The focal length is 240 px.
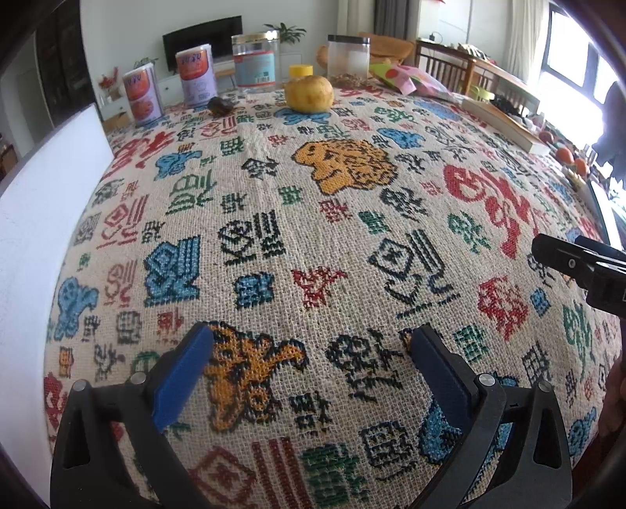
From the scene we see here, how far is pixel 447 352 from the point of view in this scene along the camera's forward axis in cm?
7.9

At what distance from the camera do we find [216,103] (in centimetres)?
28.0

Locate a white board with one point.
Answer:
(35, 219)

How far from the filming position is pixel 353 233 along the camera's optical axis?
151 millimetres

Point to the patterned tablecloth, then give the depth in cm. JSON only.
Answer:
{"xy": [313, 242], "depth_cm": 14.8}

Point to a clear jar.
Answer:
[256,65]

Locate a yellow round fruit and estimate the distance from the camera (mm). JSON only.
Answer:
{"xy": [308, 92], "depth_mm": 250}

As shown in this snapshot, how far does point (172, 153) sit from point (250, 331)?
240 millimetres

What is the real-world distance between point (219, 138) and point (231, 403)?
0.27m

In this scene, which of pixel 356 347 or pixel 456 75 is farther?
pixel 456 75

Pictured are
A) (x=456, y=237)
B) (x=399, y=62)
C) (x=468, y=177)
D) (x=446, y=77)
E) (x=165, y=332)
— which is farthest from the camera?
(x=399, y=62)

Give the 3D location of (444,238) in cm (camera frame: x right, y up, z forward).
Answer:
(9.4, 1.4, 15.0)

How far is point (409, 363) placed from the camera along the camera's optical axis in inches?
4.01

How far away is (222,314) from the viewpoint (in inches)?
4.68

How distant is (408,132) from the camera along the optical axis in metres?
0.26

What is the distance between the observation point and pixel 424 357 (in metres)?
0.09

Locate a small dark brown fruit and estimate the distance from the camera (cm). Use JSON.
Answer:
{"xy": [220, 107], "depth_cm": 28.3}

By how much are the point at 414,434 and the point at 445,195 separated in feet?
0.59

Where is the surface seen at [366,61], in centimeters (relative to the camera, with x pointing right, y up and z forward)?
(11.3, 39.1, 35.1)

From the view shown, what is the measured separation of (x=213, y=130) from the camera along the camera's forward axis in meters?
0.26

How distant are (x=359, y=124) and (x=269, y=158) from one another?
134 mm

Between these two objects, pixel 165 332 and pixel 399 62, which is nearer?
pixel 165 332
